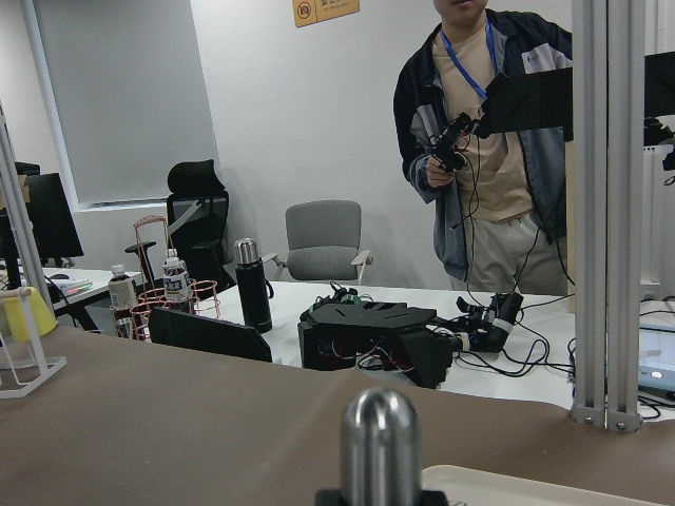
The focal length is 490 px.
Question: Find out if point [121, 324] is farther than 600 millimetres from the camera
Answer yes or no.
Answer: Yes.

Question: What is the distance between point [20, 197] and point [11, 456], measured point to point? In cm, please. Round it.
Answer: 66 centimetres.

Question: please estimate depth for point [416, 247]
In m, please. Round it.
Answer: 2.75 metres.

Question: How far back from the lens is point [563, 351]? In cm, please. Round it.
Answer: 97 centimetres.

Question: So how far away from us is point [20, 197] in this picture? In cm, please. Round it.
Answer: 110 centimetres.

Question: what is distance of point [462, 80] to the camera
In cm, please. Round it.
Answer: 143 centimetres.

